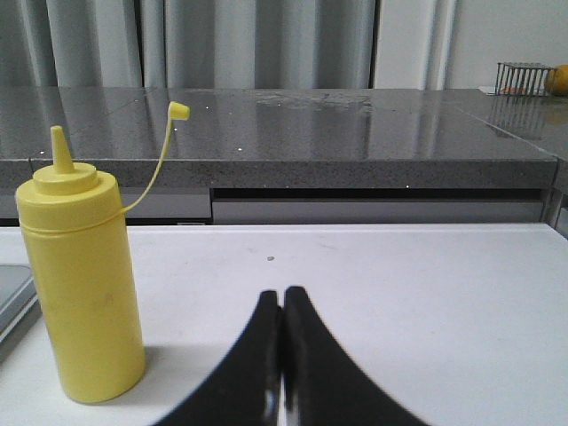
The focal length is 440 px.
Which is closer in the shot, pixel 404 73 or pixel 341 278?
pixel 341 278

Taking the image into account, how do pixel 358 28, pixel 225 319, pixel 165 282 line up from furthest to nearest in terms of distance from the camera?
1. pixel 358 28
2. pixel 165 282
3. pixel 225 319

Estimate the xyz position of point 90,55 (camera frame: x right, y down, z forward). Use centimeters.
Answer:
(-48.7, -37.8, 113.0)

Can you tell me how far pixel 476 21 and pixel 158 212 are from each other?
3.041ft

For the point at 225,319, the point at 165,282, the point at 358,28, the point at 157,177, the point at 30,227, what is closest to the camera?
the point at 30,227

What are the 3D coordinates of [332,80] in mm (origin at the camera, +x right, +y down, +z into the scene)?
(135, -323, 1156)

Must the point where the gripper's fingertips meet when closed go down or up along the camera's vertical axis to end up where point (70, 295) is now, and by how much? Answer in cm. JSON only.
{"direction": "down", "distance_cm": 2.9}

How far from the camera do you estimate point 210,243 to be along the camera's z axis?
0.551m

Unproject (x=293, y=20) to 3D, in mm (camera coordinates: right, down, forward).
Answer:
(31, -458, 1107)

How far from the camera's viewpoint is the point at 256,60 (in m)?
1.118

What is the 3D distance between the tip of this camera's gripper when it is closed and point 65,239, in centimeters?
20.7

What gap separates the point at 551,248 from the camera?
1.792 feet

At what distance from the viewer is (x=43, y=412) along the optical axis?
0.319m

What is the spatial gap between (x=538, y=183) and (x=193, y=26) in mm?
867

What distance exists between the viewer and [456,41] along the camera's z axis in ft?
3.619

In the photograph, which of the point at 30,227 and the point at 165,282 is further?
the point at 165,282

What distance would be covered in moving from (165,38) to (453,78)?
739 mm

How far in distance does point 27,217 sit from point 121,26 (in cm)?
93.0

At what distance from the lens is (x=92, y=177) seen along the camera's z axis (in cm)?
28.3

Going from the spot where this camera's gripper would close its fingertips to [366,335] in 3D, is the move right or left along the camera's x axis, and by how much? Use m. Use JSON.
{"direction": "right", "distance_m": 0.074}

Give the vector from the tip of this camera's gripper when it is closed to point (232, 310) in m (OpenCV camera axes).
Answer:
(-0.050, 0.073, 0.313)

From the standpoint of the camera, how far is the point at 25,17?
41.40 inches

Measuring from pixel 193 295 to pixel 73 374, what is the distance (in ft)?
0.495

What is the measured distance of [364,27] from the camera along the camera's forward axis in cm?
107.4

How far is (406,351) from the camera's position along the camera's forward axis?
378 mm

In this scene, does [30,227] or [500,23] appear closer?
[30,227]

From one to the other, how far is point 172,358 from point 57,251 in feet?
0.482
